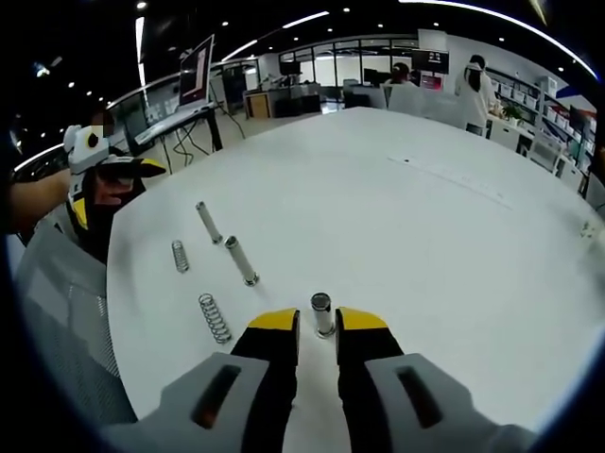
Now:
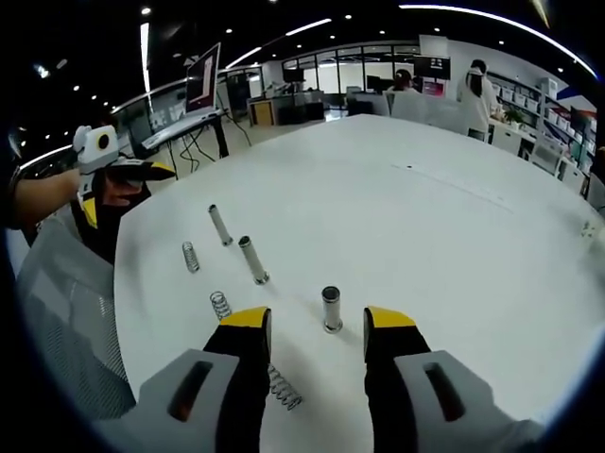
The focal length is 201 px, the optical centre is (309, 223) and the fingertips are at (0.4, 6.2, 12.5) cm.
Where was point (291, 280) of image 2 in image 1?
[282, 281]
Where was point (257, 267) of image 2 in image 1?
[246, 268]
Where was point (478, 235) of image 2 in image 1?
[477, 234]
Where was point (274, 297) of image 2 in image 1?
[264, 299]
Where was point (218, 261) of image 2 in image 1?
[208, 261]
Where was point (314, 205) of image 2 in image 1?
[307, 200]
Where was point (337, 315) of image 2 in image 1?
[328, 321]
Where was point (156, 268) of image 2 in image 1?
[147, 267]
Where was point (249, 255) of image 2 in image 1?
[236, 255]
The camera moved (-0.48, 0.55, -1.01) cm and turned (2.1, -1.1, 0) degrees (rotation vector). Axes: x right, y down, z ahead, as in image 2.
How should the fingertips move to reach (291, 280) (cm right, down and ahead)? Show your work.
In image 1: (282, 281)
Lens distortion: small
With the camera's turn undone = (282, 281) rotated by (-2.1, 1.1, 0) degrees = (286, 289)
Parallax in y = 289 - 280 = 9 px, too small to triangulate
Estimated depth ≈ 19.7 cm
Right of the camera ≈ -1.8 cm
Down from the camera ≈ 5.8 cm
Offset = (right, down, depth) - fingertips = (-1.8, 5.8, 19.7) - (0.4, 6.2, 12.5) = (-2.2, -0.4, 7.2) cm
Between the fingers? no
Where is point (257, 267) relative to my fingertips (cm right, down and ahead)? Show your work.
In image 1: (246, 268)
Lens distortion: small
With the camera's turn undone = (246, 268) rotated by (-2.1, 1.1, 0) degrees = (250, 276)
Parallax in y = 276 - 267 = 9 px, too small to triangulate
Estimated depth ≈ 18.5 cm
Right of the camera ≈ -5.0 cm
Down from the camera ≈ 4.2 cm
Offset = (right, down, depth) - fingertips = (-5.0, 4.2, 18.5) - (0.4, 6.2, 12.5) = (-5.4, -2.0, 6.0) cm
Between the fingers? no
